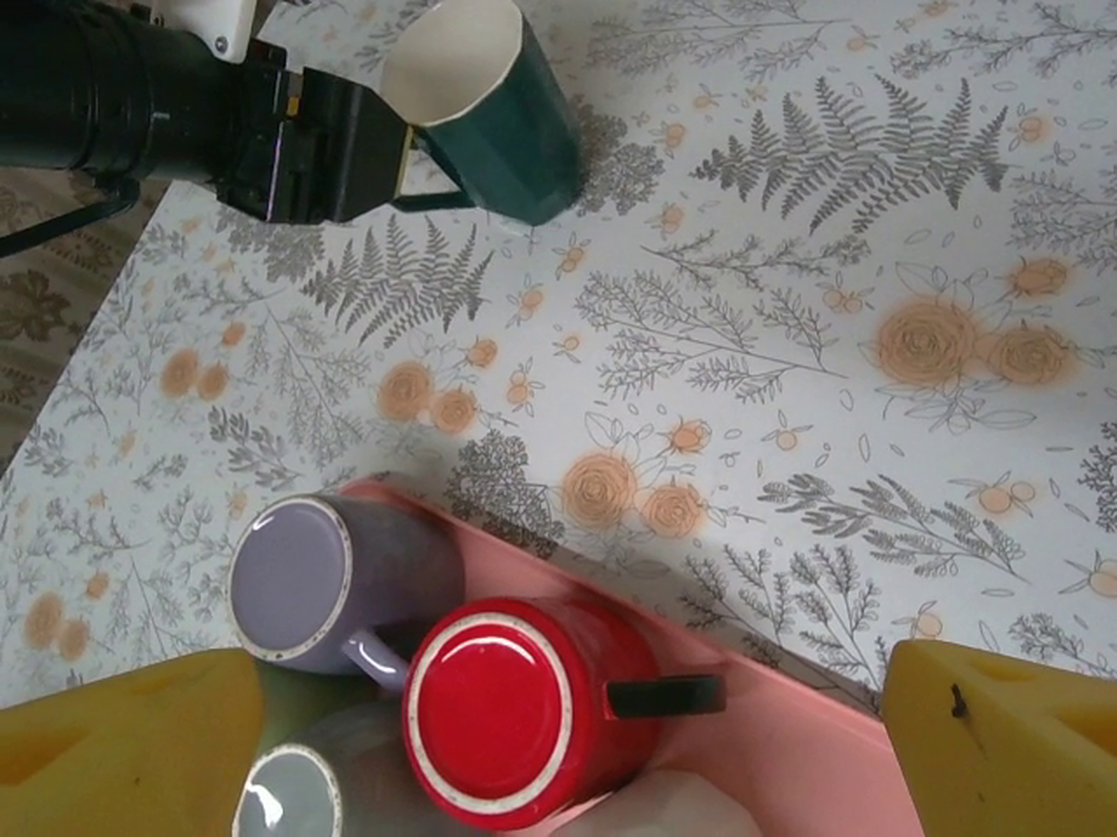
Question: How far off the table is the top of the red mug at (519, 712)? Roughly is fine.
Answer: It reaches 4 inches.

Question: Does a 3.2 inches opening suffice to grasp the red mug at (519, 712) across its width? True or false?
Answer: false

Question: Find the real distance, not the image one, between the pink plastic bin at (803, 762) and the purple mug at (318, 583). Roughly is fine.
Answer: Roughly 9 inches.

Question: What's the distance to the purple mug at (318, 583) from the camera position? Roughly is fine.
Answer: The depth is 12 inches.

